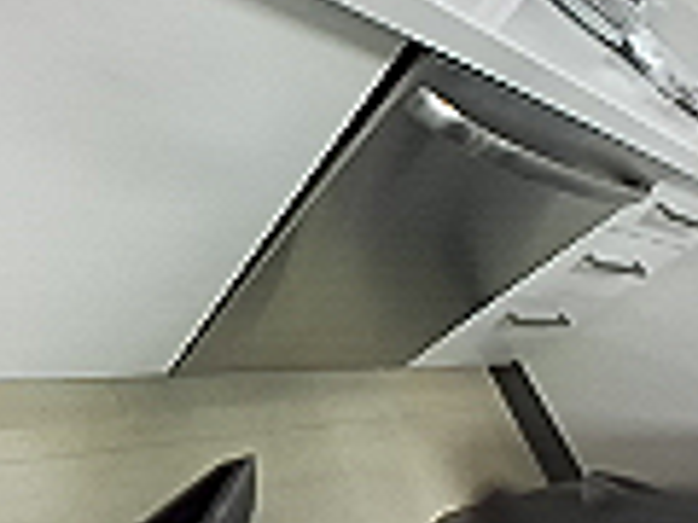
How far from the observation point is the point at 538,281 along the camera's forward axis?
117.6 cm

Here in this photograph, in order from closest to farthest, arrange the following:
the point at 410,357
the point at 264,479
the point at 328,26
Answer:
the point at 328,26 → the point at 264,479 → the point at 410,357

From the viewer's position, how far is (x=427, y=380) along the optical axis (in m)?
1.555

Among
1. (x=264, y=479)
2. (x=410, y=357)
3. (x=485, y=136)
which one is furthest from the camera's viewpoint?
(x=410, y=357)

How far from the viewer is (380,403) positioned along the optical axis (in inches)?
54.71

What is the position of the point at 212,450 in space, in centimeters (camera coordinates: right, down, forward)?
(-27.3, 37.7, 104.5)

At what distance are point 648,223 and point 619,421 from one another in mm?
605

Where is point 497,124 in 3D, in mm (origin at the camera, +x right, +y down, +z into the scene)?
(177, -164, 640)

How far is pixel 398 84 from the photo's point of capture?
55.4cm

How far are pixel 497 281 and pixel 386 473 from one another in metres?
0.537

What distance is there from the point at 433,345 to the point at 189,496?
1241 millimetres

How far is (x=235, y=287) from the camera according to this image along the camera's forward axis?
0.827 meters

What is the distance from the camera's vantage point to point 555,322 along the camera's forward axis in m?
1.423

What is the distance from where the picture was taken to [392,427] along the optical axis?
1.366 m

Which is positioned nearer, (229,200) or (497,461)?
(229,200)

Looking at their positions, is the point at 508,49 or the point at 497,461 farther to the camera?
the point at 497,461

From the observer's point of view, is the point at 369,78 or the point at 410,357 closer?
the point at 369,78

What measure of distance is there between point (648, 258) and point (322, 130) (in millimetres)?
1014

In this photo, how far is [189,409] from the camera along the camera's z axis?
1.070 m

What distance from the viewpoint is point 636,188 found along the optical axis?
84.7cm

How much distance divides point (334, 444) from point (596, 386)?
756 mm

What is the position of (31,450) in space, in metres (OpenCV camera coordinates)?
(-0.535, 0.320, 0.871)

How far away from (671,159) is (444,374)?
926 mm
